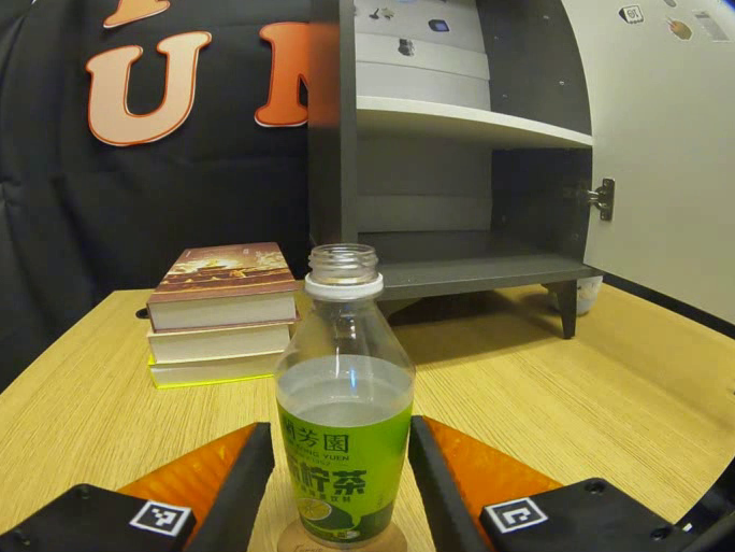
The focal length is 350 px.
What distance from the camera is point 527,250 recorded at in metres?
0.50

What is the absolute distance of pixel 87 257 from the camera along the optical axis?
651 millimetres

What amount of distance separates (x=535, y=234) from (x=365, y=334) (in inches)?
20.33

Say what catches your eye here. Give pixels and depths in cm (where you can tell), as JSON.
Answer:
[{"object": "wooden table", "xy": [81, 416], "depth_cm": 25.3}, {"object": "bottle", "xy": [345, 416], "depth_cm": 11.2}, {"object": "cabinet door", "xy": [711, 150]}]

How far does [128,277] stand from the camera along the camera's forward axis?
0.69 metres

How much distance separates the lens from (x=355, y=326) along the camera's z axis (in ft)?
0.41

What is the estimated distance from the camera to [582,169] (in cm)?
40.7

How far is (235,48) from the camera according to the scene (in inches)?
22.38

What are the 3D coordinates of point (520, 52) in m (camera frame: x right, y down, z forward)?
(0.302, -0.471, 0.469)

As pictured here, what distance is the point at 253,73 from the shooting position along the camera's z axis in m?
0.60

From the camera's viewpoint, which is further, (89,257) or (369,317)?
(89,257)

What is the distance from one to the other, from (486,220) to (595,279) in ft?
0.85

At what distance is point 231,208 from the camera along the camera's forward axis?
696mm

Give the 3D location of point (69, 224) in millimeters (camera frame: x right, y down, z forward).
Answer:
(-763, -150, 628)

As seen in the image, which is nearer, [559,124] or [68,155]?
[559,124]

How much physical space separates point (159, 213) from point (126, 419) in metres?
0.56

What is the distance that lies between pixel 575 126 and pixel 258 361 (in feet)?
1.93
